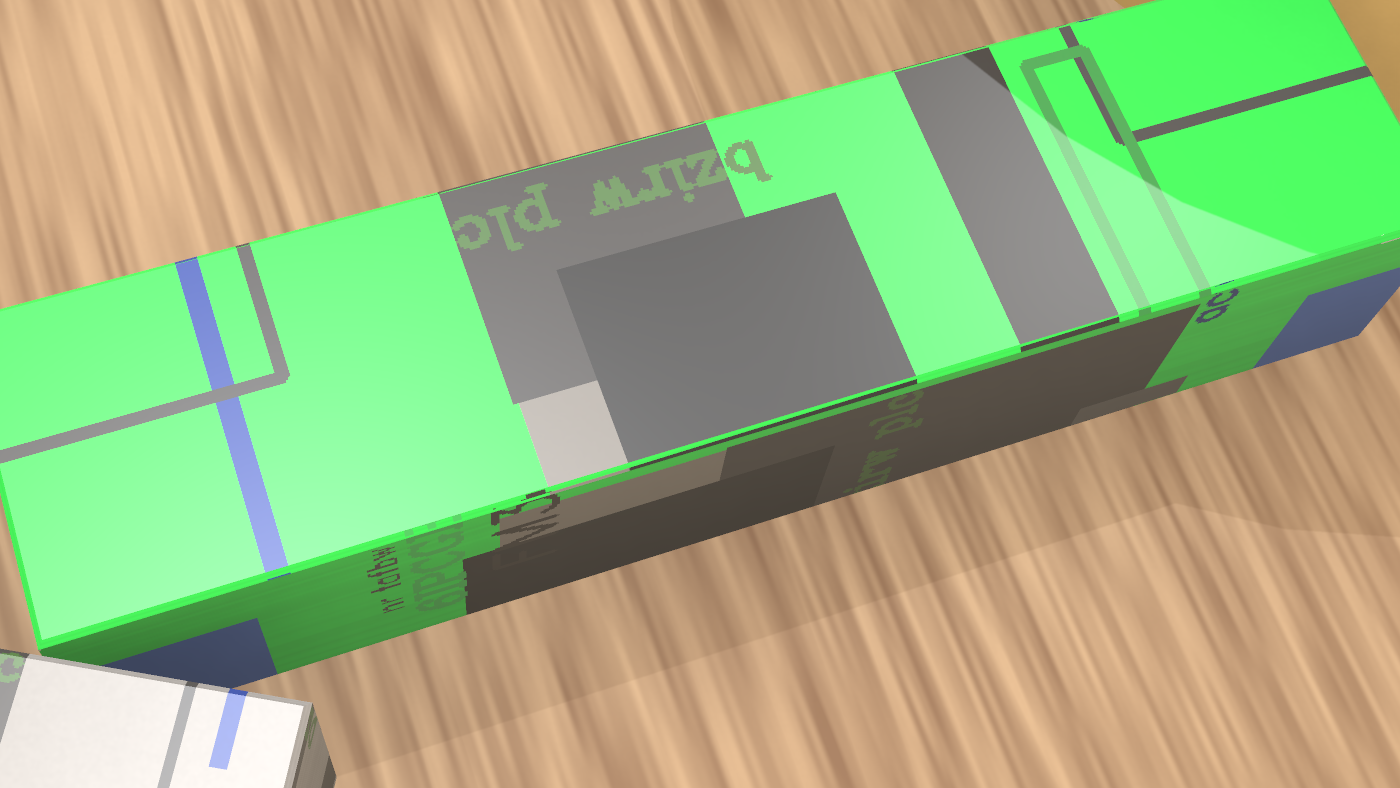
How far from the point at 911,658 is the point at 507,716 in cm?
5.8

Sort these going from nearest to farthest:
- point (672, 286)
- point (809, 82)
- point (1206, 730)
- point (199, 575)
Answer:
point (199, 575) → point (672, 286) → point (1206, 730) → point (809, 82)

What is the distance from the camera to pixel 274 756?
241 millimetres

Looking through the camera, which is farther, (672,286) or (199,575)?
(672,286)

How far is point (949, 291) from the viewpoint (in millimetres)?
274

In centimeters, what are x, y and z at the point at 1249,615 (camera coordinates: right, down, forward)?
(8.0, 3.2, 29.9)

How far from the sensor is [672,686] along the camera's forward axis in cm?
28.7

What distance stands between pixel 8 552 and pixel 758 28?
142mm

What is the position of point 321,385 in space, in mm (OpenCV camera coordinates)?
(-48, -1, 261)

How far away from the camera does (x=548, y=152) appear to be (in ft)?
1.05

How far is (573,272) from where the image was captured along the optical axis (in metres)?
0.27

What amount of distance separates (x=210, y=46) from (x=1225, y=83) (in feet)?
0.51

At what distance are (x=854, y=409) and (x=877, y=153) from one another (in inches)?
1.48

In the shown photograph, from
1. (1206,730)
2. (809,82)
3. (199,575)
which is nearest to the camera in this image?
(199,575)

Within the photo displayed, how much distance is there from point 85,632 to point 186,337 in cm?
4.0

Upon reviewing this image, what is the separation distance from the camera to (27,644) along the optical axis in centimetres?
28.2

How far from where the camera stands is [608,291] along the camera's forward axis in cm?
27.0

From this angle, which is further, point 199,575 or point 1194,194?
point 1194,194

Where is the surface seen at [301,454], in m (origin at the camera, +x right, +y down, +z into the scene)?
(-0.050, 0.008, 0.257)

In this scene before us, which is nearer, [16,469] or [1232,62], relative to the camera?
[16,469]

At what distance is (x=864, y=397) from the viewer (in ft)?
0.88

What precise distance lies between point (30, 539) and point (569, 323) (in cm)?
7.2

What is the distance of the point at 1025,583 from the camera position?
298 mm
